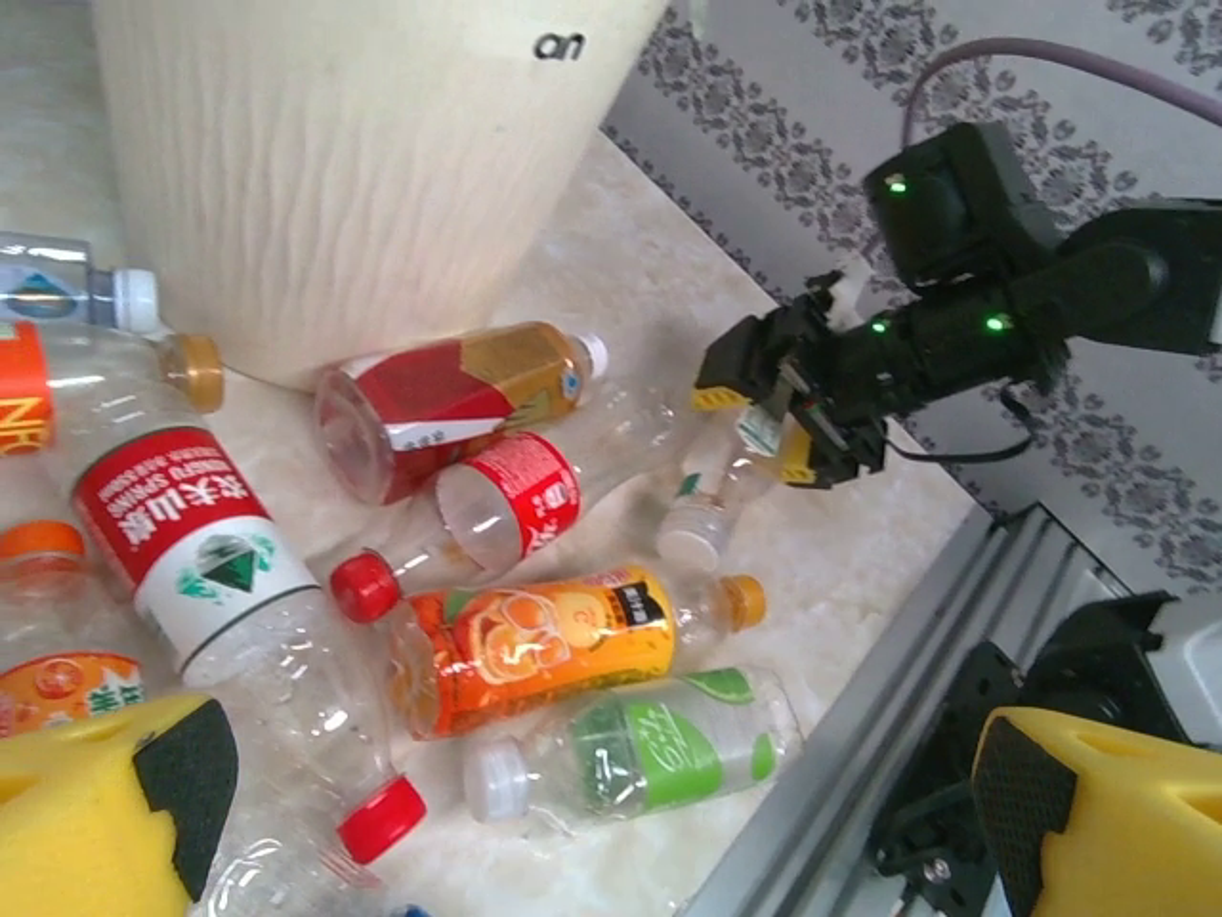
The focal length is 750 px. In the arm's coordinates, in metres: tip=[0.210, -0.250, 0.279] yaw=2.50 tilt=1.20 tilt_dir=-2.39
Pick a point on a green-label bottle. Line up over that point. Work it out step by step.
Green-label bottle: at (642, 749)
Spot straight below the gripper: below the picture
Gap right in the picture ≈ 0.114 m
Gap up in the picture ≈ 0.084 m
Picture right, in the arm's axes = (cos(yaw), sin(yaw)) = (cos(2.50), sin(2.50)) = (-0.801, 0.598)
Picture up, in the arm's axes = (-sin(yaw), cos(yaw)) = (-0.598, -0.801)
Move = gap right × picture right + gap up × picture up = 0.114 × (-0.801, 0.598) + 0.084 × (-0.598, -0.801) = (-0.142, 0.001) m
Target = tip + move = (0.210, -0.250) + (-0.142, 0.001) = (0.068, -0.249) m
Length of the move = √((-0.142)² + 0.001²) = 0.142 m
Lined up already (within 0.02 m)? 0.142 ≥ 0.02, so no
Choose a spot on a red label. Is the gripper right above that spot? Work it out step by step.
Red label: at (449, 392)
Spot straight below the gripper: below the picture
Gap right in the picture ≈ 0.001 m
Gap up in the picture ≈ 0.243 m
Picture right, in the arm's axes = (cos(yaw), sin(yaw)) = (cos(2.50), sin(2.50)) = (-0.801, 0.598)
Picture up, in the arm's axes = (-sin(yaw), cos(yaw)) = (-0.598, -0.801)
Move = gap right × picture right + gap up × picture up = 0.001 × (-0.801, 0.598) + 0.243 × (-0.598, -0.801) = (-0.146, -0.194) m
Target = tip + move = (0.210, -0.250) + (-0.146, -0.194) = (0.064, -0.444) m
Length of the move = √((-0.146)² + (-0.194)²) = 0.243 m
Lined up (within 0.02 m)? 0.243 ≥ 0.02, so no
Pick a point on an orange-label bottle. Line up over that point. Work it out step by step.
Orange-label bottle: at (533, 650)
Spot straight below the gripper: below the picture
Gap right in the picture ≈ 0.061 m
Gap up in the picture ≈ 0.118 m
Picture right, in the arm's axes = (cos(yaw), sin(yaw)) = (cos(2.50), sin(2.50)) = (-0.801, 0.598)
Picture up, in the arm's axes = (-sin(yaw), cos(yaw)) = (-0.598, -0.801)
Move = gap right × picture right + gap up × picture up = 0.061 × (-0.801, 0.598) + 0.118 × (-0.598, -0.801) = (-0.119, -0.058) m
Target = tip + move = (0.210, -0.250) + (-0.119, -0.058) = (0.091, -0.308) m
Length of the move = √((-0.119)² + (-0.058)²) = 0.132 m
Lined up already (within 0.02 m)? 0.132 ≥ 0.02, so no
